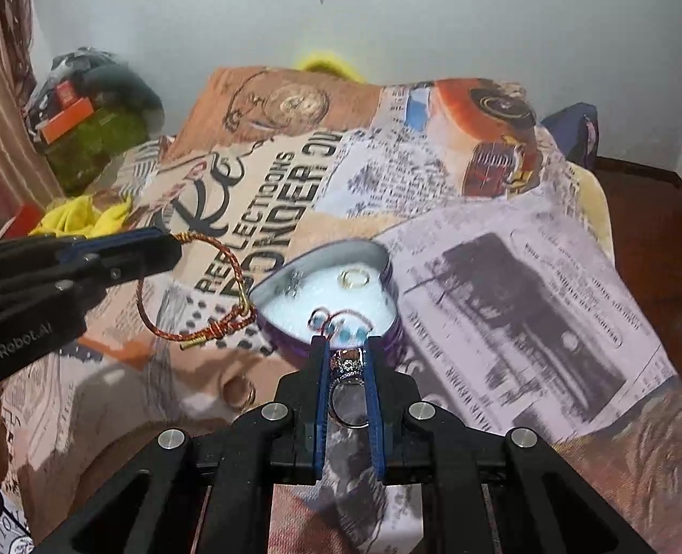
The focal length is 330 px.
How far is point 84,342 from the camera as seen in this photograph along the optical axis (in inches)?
7.73

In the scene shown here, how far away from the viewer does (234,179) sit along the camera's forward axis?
376 millimetres

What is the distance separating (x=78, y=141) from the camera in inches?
42.83

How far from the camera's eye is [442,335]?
0.20m

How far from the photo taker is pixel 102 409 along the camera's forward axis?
0.16m

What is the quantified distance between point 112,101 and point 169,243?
1.69m

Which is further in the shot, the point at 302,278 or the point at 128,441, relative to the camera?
the point at 302,278

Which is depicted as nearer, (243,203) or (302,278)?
(302,278)

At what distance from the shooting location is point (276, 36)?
1.13 m

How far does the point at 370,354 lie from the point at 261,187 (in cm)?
29.9

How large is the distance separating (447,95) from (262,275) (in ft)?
1.93

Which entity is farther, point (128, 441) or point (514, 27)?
point (514, 27)

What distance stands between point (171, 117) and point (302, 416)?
73.66 inches

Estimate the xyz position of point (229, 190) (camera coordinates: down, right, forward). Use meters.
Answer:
(-0.100, -0.130, 0.364)

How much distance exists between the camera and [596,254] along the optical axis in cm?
24.5

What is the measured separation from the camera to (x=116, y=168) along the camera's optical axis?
0.97m

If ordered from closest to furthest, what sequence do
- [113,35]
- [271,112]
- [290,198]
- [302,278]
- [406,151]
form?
[302,278] → [290,198] → [406,151] → [271,112] → [113,35]

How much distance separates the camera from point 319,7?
3.345ft

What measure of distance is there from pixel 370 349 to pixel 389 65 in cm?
141.2

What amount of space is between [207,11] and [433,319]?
160.0cm

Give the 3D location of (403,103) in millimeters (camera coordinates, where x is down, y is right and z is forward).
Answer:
(-380, 138, 652)

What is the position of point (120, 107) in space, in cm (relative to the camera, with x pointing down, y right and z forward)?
(-84.7, -111.8, 123.9)

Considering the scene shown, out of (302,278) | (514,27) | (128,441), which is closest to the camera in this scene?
(128,441)
